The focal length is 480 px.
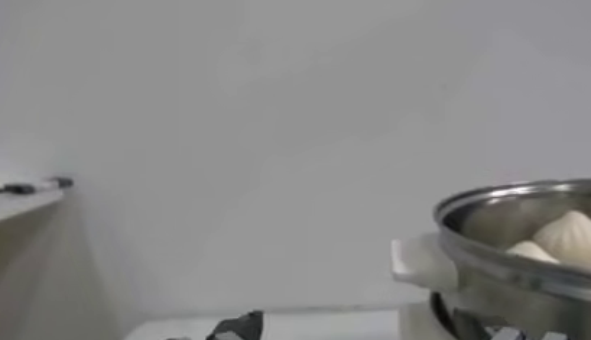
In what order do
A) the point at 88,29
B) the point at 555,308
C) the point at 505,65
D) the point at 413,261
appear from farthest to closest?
1. the point at 88,29
2. the point at 505,65
3. the point at 413,261
4. the point at 555,308

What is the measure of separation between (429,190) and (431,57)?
7.28 inches

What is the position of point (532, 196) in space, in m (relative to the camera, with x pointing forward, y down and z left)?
(0.446, 0.025, -0.233)

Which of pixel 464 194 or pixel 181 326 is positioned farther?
pixel 181 326

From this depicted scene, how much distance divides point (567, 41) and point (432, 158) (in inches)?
9.28

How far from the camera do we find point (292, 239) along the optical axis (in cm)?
70.8

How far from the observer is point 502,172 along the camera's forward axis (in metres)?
0.660

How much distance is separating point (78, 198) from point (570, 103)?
28.38 inches

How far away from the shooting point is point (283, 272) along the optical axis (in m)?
0.716

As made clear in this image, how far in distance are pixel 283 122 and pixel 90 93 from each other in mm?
278

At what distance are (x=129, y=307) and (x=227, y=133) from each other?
31.3 centimetres

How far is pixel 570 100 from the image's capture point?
2.081 ft

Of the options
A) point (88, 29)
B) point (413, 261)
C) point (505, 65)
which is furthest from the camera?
point (88, 29)

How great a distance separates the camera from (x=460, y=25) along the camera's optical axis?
63.5 centimetres

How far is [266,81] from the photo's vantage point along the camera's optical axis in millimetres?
679

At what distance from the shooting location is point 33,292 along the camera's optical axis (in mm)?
754

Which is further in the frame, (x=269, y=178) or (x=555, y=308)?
(x=269, y=178)

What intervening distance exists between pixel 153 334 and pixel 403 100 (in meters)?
0.485

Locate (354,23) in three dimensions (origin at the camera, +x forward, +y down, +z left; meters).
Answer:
(0.652, -0.196, -0.081)

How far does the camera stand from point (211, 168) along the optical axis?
70.5 centimetres

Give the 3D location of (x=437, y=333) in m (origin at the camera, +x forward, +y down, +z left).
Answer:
(0.343, 0.123, -0.107)

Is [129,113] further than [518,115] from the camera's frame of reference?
Yes

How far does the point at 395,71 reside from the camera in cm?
65.6
